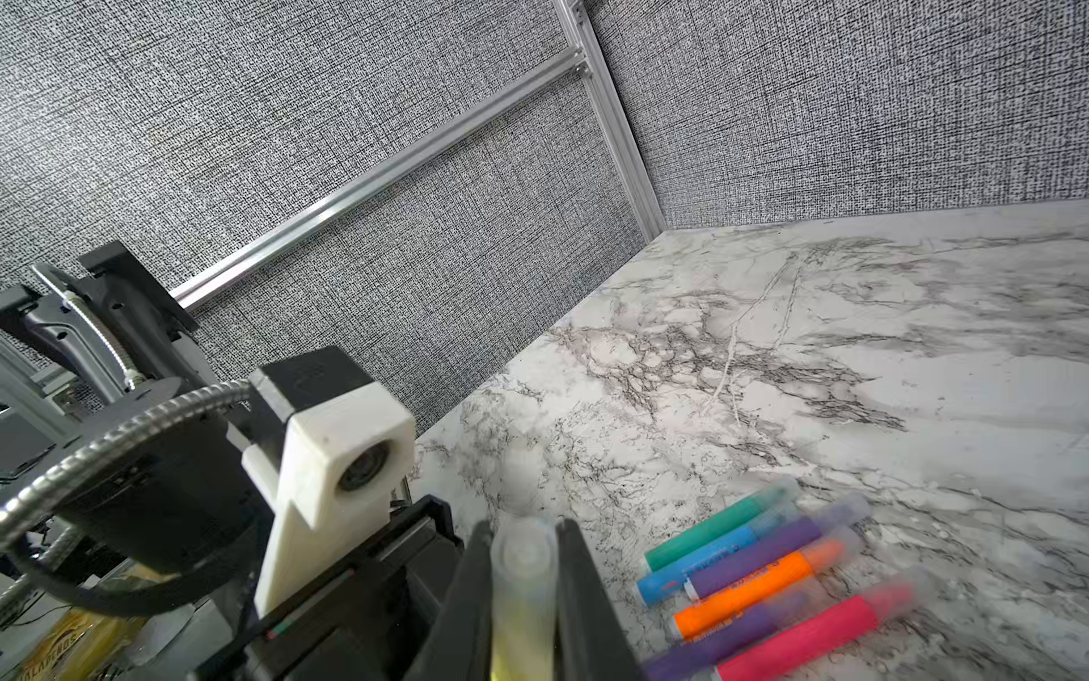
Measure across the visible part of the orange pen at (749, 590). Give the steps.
True size ≈ 13.1 cm
Edge pixels: (675, 629), (857, 535)
Size in the image = √((857 - 675)² + (629 - 535)²) = 205 px
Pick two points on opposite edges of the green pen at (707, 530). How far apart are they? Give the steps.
True size ≈ 12.9 cm
Edge pixels: (646, 563), (796, 482)
Size in the image = √((796 - 646)² + (563 - 482)²) = 170 px
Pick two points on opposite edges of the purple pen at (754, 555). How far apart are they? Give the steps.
True size ≈ 13.5 cm
Edge pixels: (686, 590), (866, 500)
Size in the image = √((866 - 686)² + (590 - 500)²) = 201 px
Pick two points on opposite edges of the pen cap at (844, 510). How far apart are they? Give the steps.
True size ≈ 3.7 cm
Edge pixels: (817, 525), (866, 500)
Size in the image = √((866 - 817)² + (525 - 500)²) = 55 px
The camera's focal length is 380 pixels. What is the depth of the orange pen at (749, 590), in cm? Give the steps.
Depth = focal length · true size / size in the image = 380 · 13.1 / 205 = 24.3 cm
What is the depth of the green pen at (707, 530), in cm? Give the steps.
Depth = focal length · true size / size in the image = 380 · 12.9 / 170 = 28.8 cm
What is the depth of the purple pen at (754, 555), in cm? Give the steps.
Depth = focal length · true size / size in the image = 380 · 13.5 / 201 = 25.5 cm
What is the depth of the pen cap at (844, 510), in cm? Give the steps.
Depth = focal length · true size / size in the image = 380 · 3.7 / 55 = 25.6 cm
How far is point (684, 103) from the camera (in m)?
0.709
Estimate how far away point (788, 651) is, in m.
0.221
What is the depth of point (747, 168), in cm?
67.1
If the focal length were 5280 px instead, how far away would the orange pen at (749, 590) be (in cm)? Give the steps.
Depth = focal length · true size / size in the image = 5280 · 13.1 / 205 = 337.4 cm
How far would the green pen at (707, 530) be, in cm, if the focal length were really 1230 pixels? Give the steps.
Depth = focal length · true size / size in the image = 1230 · 12.9 / 170 = 93.3 cm
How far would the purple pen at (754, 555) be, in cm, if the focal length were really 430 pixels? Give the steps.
Depth = focal length · true size / size in the image = 430 · 13.5 / 201 = 28.9 cm
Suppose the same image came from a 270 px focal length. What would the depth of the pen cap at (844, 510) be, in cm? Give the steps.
Depth = focal length · true size / size in the image = 270 · 3.7 / 55 = 18.2 cm
